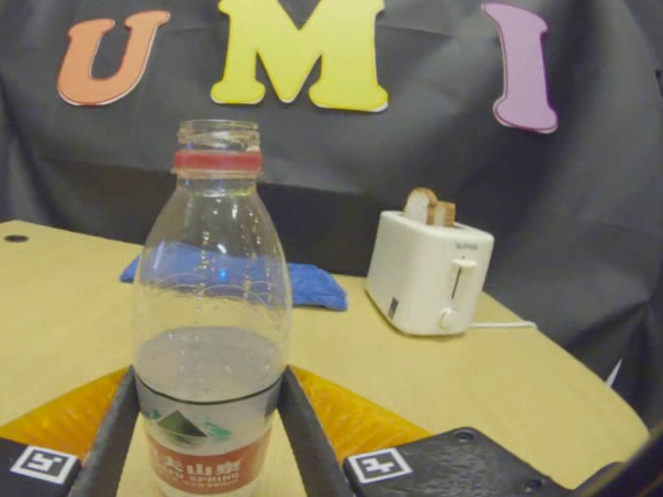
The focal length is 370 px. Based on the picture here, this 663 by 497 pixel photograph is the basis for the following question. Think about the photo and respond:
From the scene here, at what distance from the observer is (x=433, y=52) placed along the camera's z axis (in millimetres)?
629

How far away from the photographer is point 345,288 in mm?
672

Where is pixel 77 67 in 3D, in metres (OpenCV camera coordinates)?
(-0.590, -0.536, 0.643)

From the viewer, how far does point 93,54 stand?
0.640 m

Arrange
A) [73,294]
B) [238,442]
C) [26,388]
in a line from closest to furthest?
[238,442] < [26,388] < [73,294]

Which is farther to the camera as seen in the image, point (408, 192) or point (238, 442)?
point (408, 192)

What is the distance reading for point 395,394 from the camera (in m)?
0.337

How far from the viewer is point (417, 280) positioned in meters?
0.486

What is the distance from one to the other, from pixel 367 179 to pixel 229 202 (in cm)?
61.7

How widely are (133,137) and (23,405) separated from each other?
708mm

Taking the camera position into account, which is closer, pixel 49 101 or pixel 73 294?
pixel 73 294

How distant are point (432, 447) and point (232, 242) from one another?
0.302 feet

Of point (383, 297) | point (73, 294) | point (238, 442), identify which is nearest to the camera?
point (238, 442)

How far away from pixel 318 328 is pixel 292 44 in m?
0.614

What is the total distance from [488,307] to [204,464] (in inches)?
25.30

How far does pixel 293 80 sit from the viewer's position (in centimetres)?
66.3

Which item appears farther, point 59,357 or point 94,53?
point 94,53

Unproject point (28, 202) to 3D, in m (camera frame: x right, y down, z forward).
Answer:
(-0.797, -0.146, 0.723)

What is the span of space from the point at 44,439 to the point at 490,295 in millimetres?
817

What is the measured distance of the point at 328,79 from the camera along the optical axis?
66.1 cm

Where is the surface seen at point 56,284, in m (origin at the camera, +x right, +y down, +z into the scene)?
(-0.396, 0.064, 0.421)

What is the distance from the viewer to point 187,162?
0.343ft

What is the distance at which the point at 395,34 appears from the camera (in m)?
0.626
